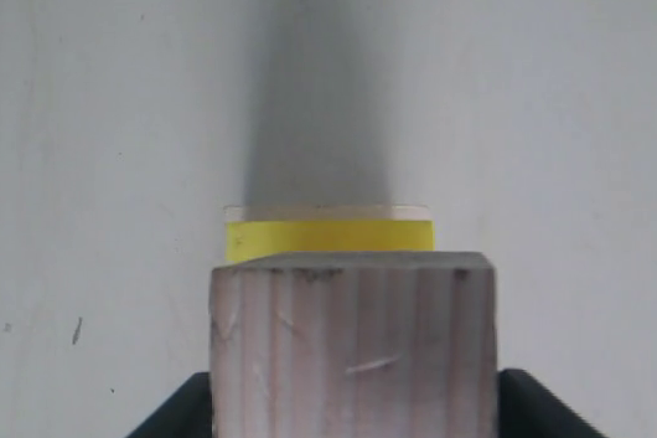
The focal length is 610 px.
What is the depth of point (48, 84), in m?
0.314
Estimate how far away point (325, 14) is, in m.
0.327
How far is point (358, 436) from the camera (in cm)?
10.1
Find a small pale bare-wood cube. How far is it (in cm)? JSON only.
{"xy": [355, 370], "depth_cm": 10.0}
